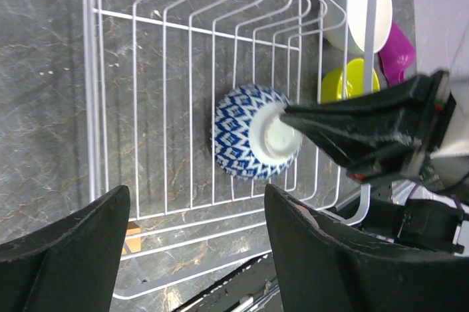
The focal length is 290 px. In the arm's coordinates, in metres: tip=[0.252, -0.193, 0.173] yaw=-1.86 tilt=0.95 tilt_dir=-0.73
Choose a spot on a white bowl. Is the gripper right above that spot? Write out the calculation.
White bowl: at (384, 16)
Spot straight below the gripper: (113, 164)
Offset right in the image ≈ 0.384 m
Offset up in the image ≈ 0.202 m
Image right, in the arm's axes = (cos(yaw), sin(yaw)) = (cos(-1.86), sin(-1.86)) = (-0.285, -0.958)
Image up, in the arm's axes = (-sin(yaw), cos(yaw)) = (0.958, -0.285)
Move = offset right * image right + offset up * image up = 0.384 * (-0.285, -0.958) + 0.202 * (0.958, -0.285) = (0.084, -0.425) m
New position = tip + move = (0.252, -0.193) + (0.084, -0.425) = (0.336, -0.618) m
Length of the move = sqrt(0.084^2 + (-0.425)^2) = 0.433 m
Lined up (within 0.02 m)? 0.433 >= 0.02, so no
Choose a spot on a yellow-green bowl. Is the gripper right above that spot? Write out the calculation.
Yellow-green bowl: at (330, 89)
Spot straight below the gripper: (113, 164)
Offset right in the image ≈ 0.294 m
Offset up in the image ≈ 0.091 m
Image right, in the arm's axes = (cos(yaw), sin(yaw)) = (cos(-1.86), sin(-1.86)) = (-0.285, -0.958)
Image up, in the arm's axes = (-sin(yaw), cos(yaw)) = (0.958, -0.285)
Move = offset right * image right + offset up * image up = 0.294 * (-0.285, -0.958) + 0.091 * (0.958, -0.285) = (0.003, -0.308) m
New position = tip + move = (0.252, -0.193) + (0.003, -0.308) = (0.255, -0.501) m
Length of the move = sqrt(0.003^2 + (-0.308)^2) = 0.308 m
Lined up (within 0.02 m)? 0.308 >= 0.02, so no
